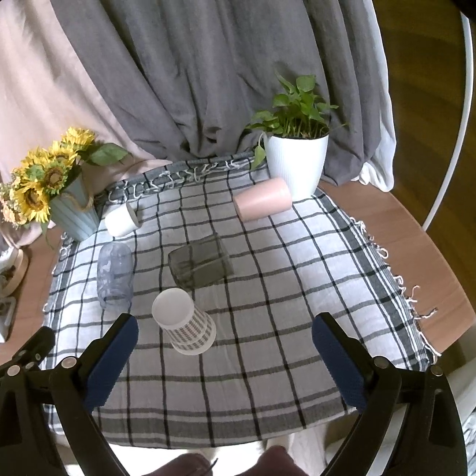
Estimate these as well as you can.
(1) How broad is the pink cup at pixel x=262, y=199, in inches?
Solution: 2.7 in
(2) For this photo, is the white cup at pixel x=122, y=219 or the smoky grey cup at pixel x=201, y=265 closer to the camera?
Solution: the smoky grey cup
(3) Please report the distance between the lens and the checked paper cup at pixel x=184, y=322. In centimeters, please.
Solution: 24.9 cm
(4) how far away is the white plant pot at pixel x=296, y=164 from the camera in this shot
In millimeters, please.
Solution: 415 mm
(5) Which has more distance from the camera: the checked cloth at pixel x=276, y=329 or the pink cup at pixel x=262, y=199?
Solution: the pink cup
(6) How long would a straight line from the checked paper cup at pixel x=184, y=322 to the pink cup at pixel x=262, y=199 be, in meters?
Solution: 0.281 m
